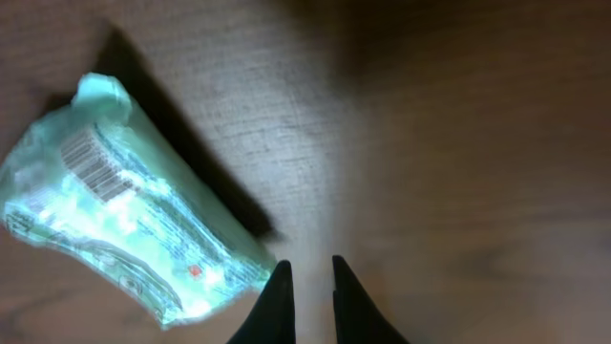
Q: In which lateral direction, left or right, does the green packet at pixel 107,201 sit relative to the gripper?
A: Looks like left.
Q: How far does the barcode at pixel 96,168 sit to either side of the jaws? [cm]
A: Something like 6.7cm to the left.
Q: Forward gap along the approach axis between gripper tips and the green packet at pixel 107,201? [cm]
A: Something like 1.9cm.
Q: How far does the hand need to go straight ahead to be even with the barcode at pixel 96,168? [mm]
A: 19mm forward.
